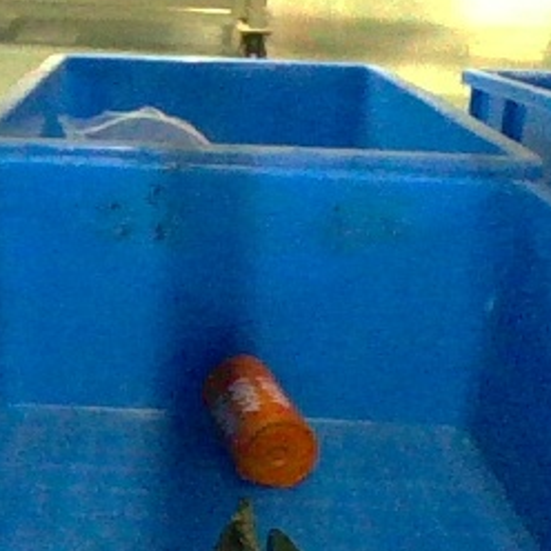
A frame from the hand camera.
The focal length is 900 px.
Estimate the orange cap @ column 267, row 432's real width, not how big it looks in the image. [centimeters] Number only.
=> 4.1
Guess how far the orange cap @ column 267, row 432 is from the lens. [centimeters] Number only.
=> 47.0
